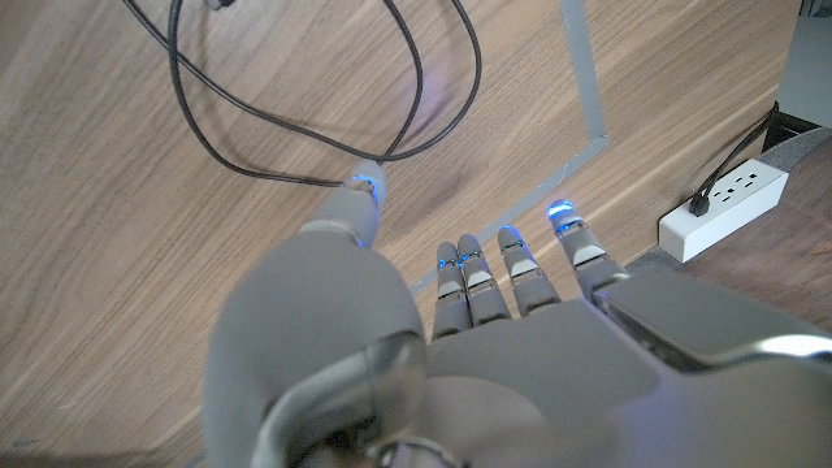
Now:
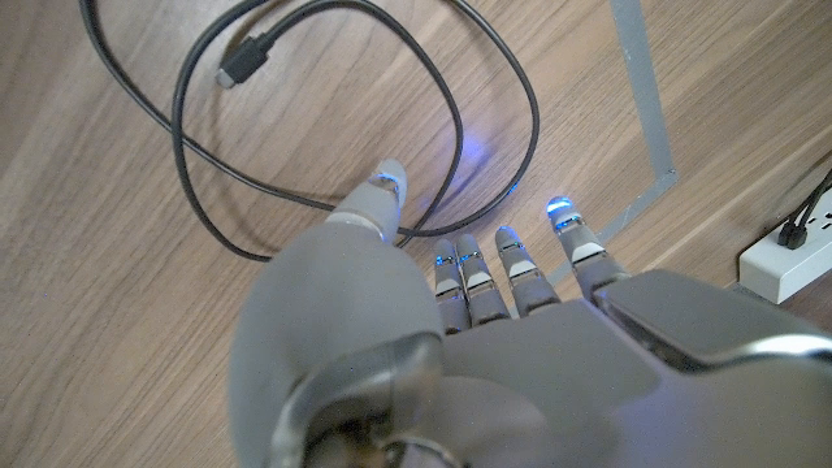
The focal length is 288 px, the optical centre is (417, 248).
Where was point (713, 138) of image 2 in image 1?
[639, 110]
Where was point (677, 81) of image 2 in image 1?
[610, 53]
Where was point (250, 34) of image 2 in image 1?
out of view
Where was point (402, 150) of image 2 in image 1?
[369, 86]
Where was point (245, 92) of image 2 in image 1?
[230, 15]
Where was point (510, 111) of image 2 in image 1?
[464, 62]
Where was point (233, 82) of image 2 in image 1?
[220, 4]
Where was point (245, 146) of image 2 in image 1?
[229, 65]
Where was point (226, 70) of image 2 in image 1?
out of view
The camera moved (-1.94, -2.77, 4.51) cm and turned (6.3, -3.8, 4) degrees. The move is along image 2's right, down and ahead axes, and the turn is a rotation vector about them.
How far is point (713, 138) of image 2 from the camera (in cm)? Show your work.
Match in image 1: (639, 110)
Lens distortion: small, but non-square pixels can throw off triangulation
Estimated depth ≈ 26.4 cm
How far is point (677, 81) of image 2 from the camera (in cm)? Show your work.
Match in image 1: (610, 53)
Lens distortion: small, but non-square pixels can throw off triangulation
Estimated depth ≈ 22.6 cm
